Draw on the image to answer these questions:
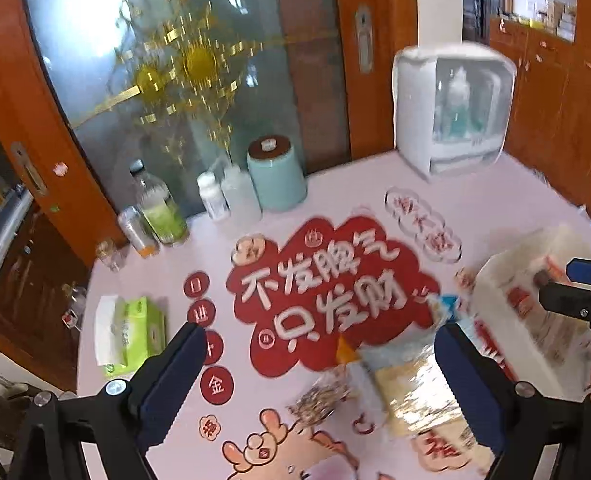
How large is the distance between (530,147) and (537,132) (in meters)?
0.144

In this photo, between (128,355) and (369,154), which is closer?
(128,355)

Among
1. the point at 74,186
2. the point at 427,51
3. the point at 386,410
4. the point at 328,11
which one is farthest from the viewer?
the point at 74,186

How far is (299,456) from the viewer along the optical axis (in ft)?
1.012

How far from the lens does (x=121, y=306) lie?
42.0cm

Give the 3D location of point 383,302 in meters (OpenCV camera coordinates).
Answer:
(0.137, 0.098, 0.445)

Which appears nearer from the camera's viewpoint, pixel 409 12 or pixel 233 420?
pixel 233 420

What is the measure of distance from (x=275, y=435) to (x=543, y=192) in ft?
2.533

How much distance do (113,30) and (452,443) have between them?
0.850 m

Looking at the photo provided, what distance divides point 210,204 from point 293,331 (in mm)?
323

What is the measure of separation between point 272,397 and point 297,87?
1.972 ft

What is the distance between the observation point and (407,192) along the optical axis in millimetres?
611

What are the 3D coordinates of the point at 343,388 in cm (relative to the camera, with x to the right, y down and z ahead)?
(6.1, 19.8, 35.8)

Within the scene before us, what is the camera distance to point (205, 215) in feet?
2.214

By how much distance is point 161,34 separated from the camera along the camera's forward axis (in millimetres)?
415

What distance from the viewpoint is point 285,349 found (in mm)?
420

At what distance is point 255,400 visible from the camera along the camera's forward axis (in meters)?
0.373

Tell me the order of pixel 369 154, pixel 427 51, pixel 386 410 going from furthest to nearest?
pixel 369 154
pixel 427 51
pixel 386 410

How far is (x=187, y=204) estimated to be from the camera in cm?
68.1

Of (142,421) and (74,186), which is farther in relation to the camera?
(74,186)

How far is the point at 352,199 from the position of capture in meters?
0.623

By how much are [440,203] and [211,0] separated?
621 mm

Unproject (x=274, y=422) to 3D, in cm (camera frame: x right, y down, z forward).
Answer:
(-3.2, 24.6, 34.6)
